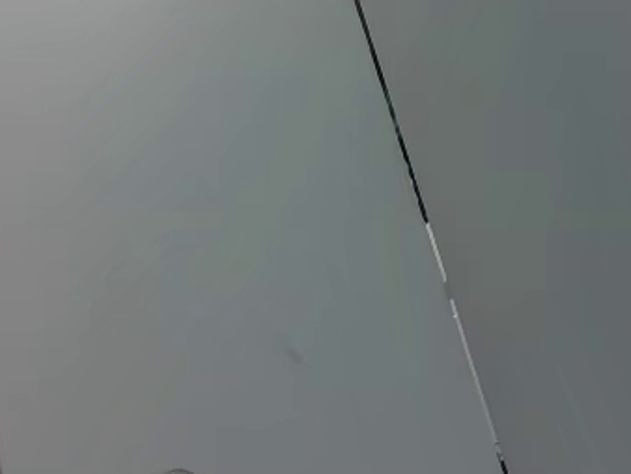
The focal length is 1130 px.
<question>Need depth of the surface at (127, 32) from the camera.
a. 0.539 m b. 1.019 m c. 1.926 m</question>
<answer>b.</answer>
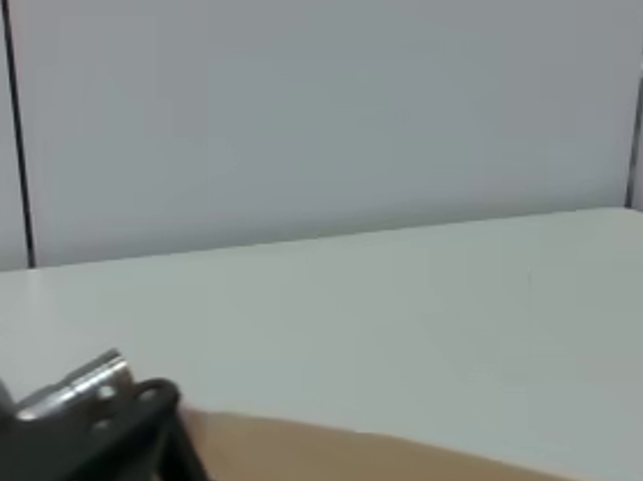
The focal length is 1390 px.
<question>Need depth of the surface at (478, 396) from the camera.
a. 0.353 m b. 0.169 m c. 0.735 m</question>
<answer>c.</answer>
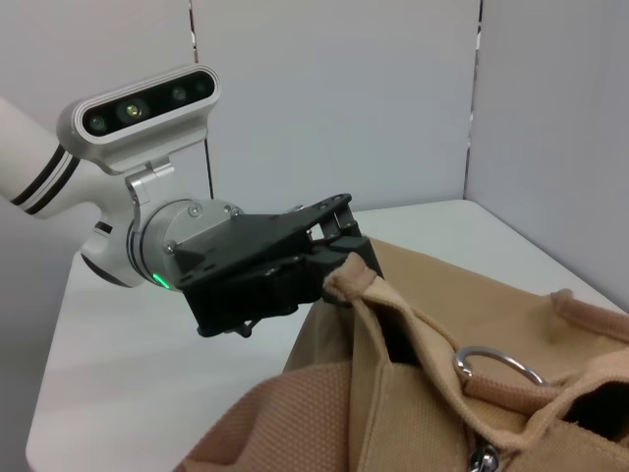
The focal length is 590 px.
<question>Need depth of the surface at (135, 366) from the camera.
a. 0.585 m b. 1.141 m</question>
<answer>a.</answer>
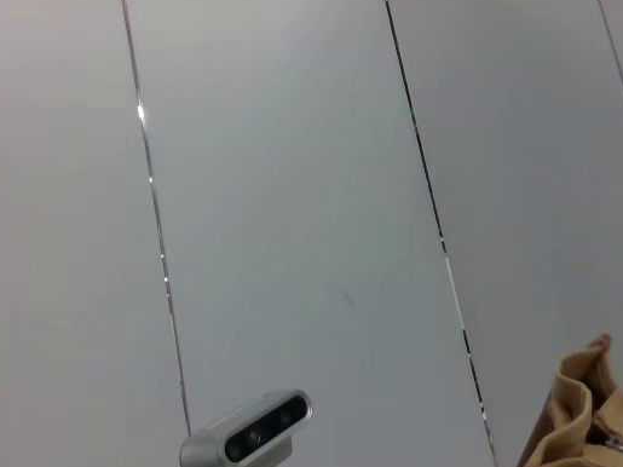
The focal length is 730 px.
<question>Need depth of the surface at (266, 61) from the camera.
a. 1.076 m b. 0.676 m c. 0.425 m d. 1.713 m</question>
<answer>a.</answer>
